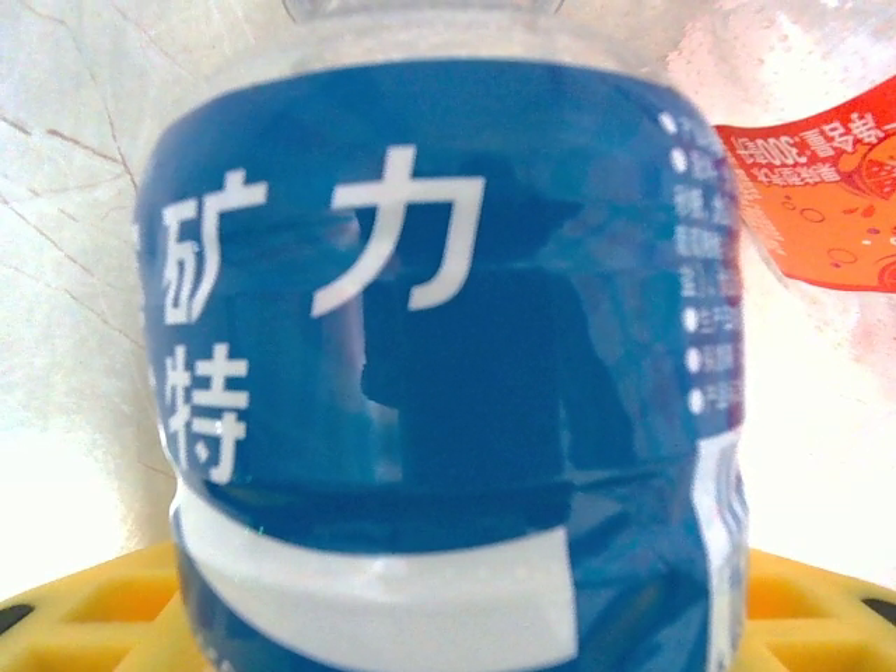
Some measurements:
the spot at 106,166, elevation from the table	0.0 centimeters
